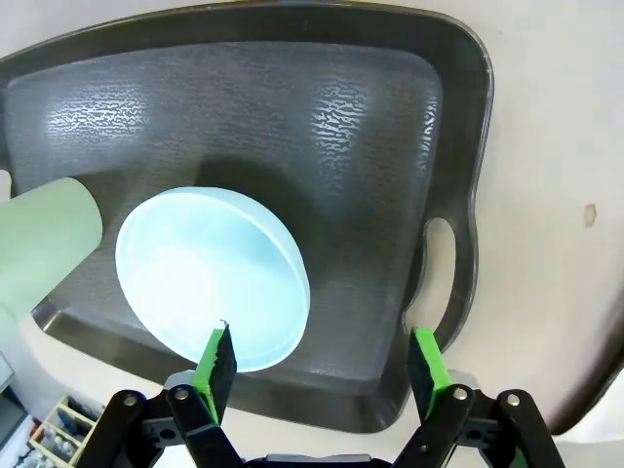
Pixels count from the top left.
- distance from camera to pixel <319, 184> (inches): 7.8
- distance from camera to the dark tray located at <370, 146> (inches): 7.2
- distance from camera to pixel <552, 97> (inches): 5.9
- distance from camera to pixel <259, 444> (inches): 13.9
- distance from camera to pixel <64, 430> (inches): 89.7
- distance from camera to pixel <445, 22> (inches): 5.0
